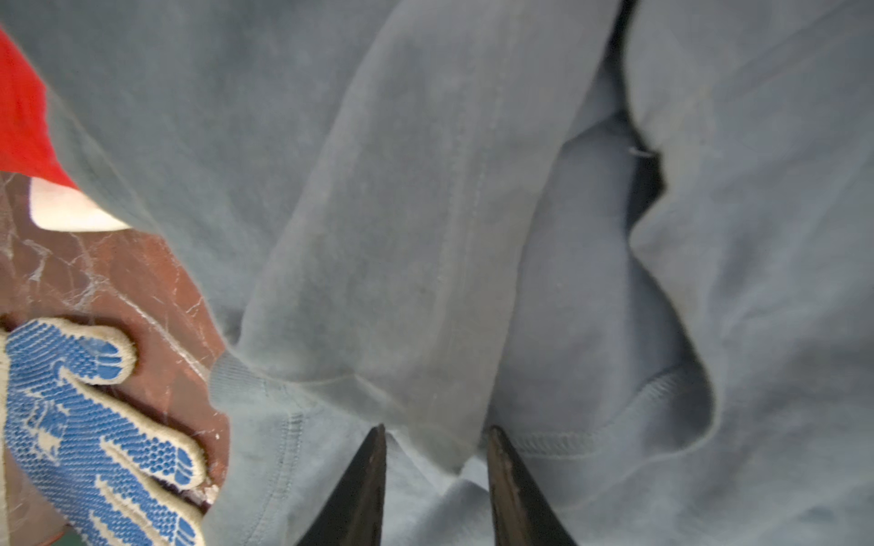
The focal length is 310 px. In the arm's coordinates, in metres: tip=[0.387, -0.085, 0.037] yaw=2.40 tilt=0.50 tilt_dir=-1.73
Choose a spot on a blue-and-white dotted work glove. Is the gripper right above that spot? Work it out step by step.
Blue-and-white dotted work glove: pixel (85, 426)
Where the gripper would land: (449, 412)
Error right in the picture ≈ -0.231 m
Error up in the picture ≈ -0.042 m
Picture right, in the arm's axes = (cos(yaw), sin(yaw)) = (cos(2.40), sin(2.40)) = (-0.737, 0.675)
Picture up, in the arm's axes = (-sin(yaw), cos(yaw)) = (-0.675, -0.737)
Move = error right × picture right + error up × picture up = -0.231 × (-0.737, 0.675) + (-0.042) × (-0.675, -0.737) = (0.199, -0.125) m
New position = tip + move = (0.387, -0.085) + (0.199, -0.125) = (0.586, -0.210) m
Distance to move = √(0.199² + (-0.125)²) = 0.235 m
Lined up (within 0.02 m)? 0.235 ≥ 0.02, so no
